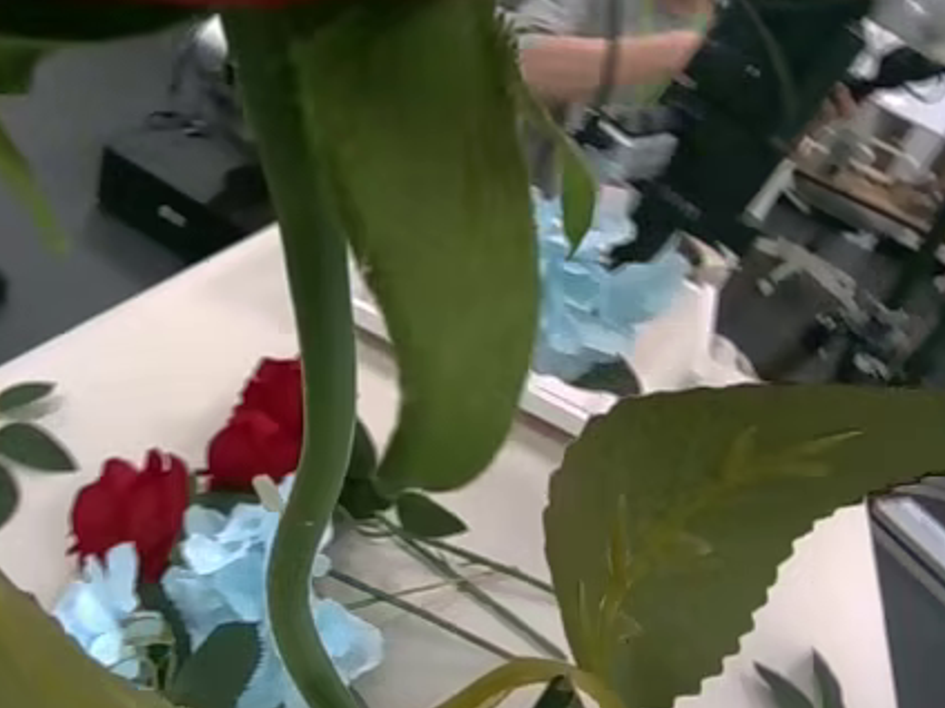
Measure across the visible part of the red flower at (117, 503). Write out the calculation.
Physical span ≈ 6.3 cm
Endpoints: (80, 491), (182, 524)
Apparent span = √((182 − 80)² + (524 − 491)²) = 107 px
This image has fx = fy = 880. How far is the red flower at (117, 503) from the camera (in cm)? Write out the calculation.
Depth = focal length × physical span ÷ apparent span = 880 × 6.3 ÷ 107 = 51.8 cm
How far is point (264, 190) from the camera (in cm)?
251.6
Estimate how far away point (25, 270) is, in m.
2.116
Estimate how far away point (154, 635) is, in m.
0.422
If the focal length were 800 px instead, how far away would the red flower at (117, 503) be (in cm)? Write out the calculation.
Depth = focal length × physical span ÷ apparent span = 800 × 6.3 ÷ 107 = 47.1 cm
